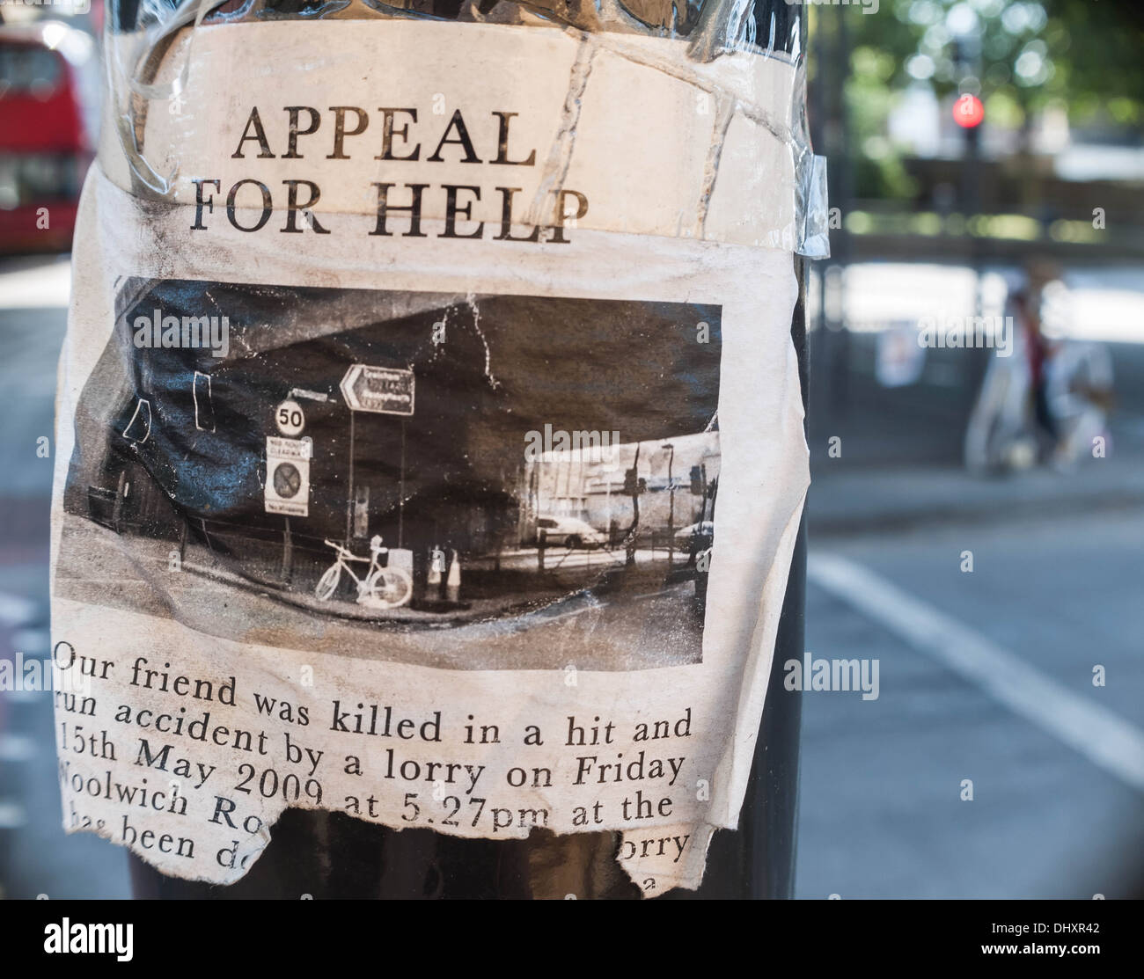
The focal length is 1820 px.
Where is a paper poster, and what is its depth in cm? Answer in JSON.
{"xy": [430, 446], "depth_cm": 46.1}
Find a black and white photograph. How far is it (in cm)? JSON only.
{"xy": [403, 471], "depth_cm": 46.2}
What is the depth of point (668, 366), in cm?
47.2
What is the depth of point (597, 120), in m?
0.463
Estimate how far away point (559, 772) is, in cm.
47.2
